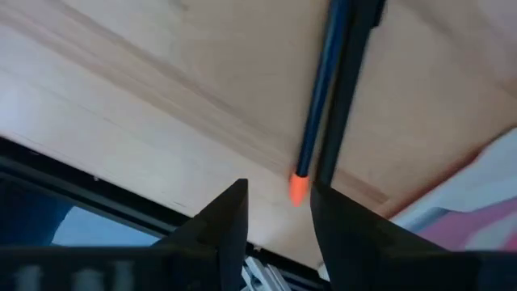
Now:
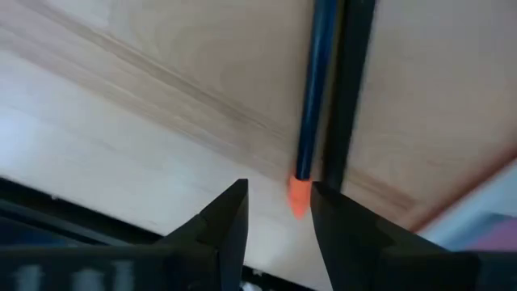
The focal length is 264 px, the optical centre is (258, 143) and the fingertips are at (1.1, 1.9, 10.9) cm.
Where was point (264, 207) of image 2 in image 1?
[266, 194]
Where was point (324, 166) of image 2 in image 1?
[318, 166]
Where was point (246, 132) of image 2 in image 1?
[256, 136]
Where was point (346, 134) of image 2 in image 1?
[337, 144]
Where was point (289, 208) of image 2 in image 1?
[289, 198]
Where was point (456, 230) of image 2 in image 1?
[414, 220]
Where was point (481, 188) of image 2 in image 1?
[436, 190]
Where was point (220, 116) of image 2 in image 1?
[235, 121]
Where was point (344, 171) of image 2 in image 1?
[334, 171]
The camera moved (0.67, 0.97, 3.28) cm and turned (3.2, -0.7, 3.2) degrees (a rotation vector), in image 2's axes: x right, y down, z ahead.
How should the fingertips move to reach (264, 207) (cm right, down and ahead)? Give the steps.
Match in image 1: (266, 194)
Lens distortion: small
With the camera's turn undone = (266, 194) rotated by (-3.2, 0.7, -3.2) degrees = (273, 209)
Disparity in x = 273 - 264 = 9 px, too small to triangulate
Depth: about 14.8 cm
Right of the camera = (x - centre x) * depth / focal length = (264 - 258) * 14.8 / 264 = 0.3 cm
Down from the camera = (y - centre y) * depth / focal length = (207 - 143) * 14.8 / 264 = 3.6 cm
From the fingertips = (right, down, depth) - fingertips = (0.3, 3.6, 14.8) - (1.1, 1.9, 10.9) = (-0.8, 1.7, 3.9) cm
Would closing now pinch that exact spot? no
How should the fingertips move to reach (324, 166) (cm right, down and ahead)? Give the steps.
Match in image 1: (318, 166)
Lens distortion: small
With the camera's turn undone = (318, 166) rotated by (-3.2, 0.7, -3.2) degrees = (323, 178)
Disparity in y = 178 - 166 = 12 px
Pixels from centre = 178 - 143 = 35 px
Depth = (focal length * move down - pixels from centre * move ahead) / disparity = (264 * 0.97 - 35 * 3.28) / 12 = (256.08 - 114.8) / 12 = 141.28 / 12 = 11.8 cm
Right of the camera = (x - centre x) * depth / focal length = (324 - 258) * 11.8 / 264 = 3.0 cm
Down from the camera = (y - centre y) * depth / focal length = (166 - 143) * 11.8 / 264 = 1.0 cm
From the fingertips = (right, down, depth) - fingertips = (3.0, 1.0, 11.8) - (1.1, 1.9, 10.9) = (1.9, -0.9, 0.9) cm
Would closing now pinch that exact spot? maybe
